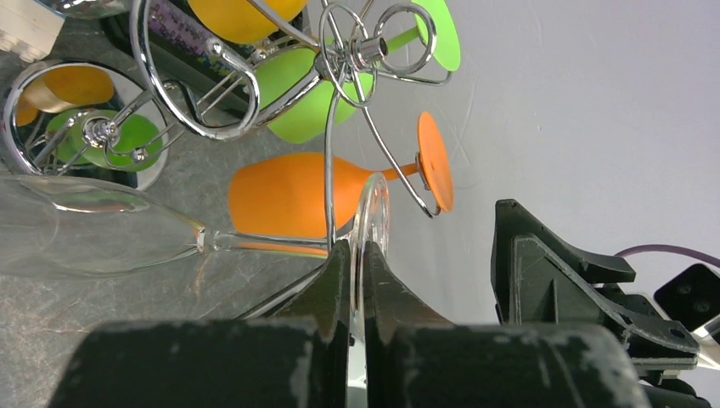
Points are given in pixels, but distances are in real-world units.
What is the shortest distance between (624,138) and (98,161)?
64.7 cm

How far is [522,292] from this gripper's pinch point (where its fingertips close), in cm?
12.1

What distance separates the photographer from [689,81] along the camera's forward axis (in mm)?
462

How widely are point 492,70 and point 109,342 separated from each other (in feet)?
2.075

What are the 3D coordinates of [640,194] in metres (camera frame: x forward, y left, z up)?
(0.515, -0.390, 0.016)

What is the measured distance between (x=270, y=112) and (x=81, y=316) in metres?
0.312

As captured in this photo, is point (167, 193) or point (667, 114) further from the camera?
point (667, 114)

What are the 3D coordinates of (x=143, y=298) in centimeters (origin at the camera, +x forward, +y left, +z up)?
(40.8, 25.0, -10.5)

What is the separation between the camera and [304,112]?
0.315m

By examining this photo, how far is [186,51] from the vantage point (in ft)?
1.317

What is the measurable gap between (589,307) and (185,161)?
1.465 feet

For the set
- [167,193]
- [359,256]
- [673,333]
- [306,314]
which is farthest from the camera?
[167,193]

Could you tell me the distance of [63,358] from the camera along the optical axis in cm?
34.4

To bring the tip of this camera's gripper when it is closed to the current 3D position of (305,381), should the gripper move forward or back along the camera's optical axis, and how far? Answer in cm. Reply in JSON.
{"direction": "back", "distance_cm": 11.5}

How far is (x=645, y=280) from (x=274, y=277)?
22.09 inches

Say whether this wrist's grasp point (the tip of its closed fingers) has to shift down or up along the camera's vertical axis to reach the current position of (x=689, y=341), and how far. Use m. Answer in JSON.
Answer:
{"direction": "down", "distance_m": 0.060}

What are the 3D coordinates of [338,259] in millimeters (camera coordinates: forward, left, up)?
(118, 9, -17)

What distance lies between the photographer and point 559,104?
0.542 m

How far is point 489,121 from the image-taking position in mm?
599

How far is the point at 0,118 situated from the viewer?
30.7 cm

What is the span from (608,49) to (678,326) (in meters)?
0.423

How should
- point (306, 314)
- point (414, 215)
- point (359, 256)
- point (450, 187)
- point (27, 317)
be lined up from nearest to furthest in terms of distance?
point (306, 314) → point (359, 256) → point (450, 187) → point (27, 317) → point (414, 215)

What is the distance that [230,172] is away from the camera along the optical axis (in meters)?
0.512

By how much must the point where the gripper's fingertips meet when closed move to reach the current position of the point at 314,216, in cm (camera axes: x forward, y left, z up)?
(13.5, 3.8, 1.0)

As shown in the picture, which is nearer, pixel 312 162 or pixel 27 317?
pixel 312 162

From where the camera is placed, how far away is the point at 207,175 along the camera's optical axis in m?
0.482

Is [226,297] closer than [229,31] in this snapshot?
No
